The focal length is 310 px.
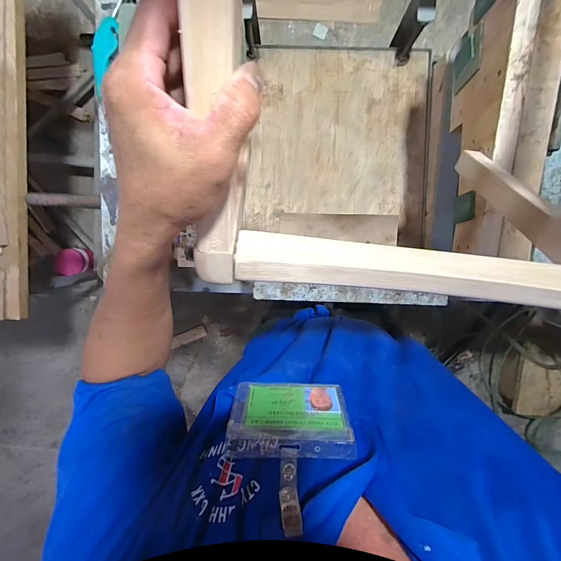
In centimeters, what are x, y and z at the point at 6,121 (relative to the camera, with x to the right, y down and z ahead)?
(-58.6, -34.0, 66.9)

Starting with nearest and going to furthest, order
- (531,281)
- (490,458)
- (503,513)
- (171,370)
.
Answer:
(503,513)
(490,458)
(531,281)
(171,370)

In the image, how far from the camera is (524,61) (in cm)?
54.0

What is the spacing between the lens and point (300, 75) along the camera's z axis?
106.5 centimetres

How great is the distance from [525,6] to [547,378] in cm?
139.7

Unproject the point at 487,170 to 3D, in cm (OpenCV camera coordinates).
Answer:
(35.3, -18.8, 53.4)

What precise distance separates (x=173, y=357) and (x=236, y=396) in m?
1.318

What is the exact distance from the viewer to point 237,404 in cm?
28.1

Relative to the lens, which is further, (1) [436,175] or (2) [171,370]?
(2) [171,370]

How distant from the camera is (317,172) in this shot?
1064mm

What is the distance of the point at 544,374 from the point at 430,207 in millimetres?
940

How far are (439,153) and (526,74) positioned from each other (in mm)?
436

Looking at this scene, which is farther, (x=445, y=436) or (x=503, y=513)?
(x=445, y=436)

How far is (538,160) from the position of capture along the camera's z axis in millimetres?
571

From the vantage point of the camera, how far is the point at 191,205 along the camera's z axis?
0.201 metres

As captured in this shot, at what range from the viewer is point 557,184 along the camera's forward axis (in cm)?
58.9

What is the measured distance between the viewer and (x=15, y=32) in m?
0.654

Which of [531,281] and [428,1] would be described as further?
[428,1]

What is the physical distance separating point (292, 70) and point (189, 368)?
130.7 centimetres

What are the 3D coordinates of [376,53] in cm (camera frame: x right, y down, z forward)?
(32.7, -77.4, 106.4)

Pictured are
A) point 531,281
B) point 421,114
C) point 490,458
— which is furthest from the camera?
point 421,114

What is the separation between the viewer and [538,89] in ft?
1.802

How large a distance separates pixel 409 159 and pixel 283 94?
0.484 m
